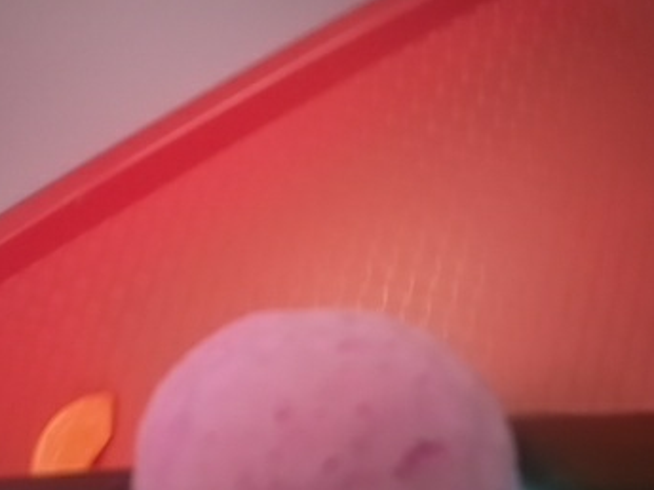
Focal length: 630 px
<question>How far is the red tray seen at column 514, row 204 from where the picture was taken?
(A) 123 mm
(B) 243 mm</question>
<answer>(B)</answer>
<question>Camera-to-point column 35, row 27 range?
(A) 190 mm
(B) 372 mm
(C) 97 mm
(D) 729 mm</question>
<answer>(A)</answer>
<question>Give me the depth of point column 371, row 92.
(A) 471 mm
(B) 140 mm
(C) 257 mm</question>
<answer>(C)</answer>
<question>Say the depth of point column 476, row 304.
(A) 236 mm
(B) 148 mm</question>
<answer>(A)</answer>
<question>Tell me the distance from the camera to point column 615, row 38.
(A) 146 mm
(B) 84 mm
(C) 255 mm</question>
<answer>(C)</answer>
<question>What is the distance between the camera and point column 240, row 188?
(A) 253 mm
(B) 163 mm</question>
<answer>(A)</answer>
<question>Quick one: depth of point column 367, row 259?
(A) 56 mm
(B) 116 mm
(C) 243 mm
(D) 506 mm</question>
<answer>(C)</answer>
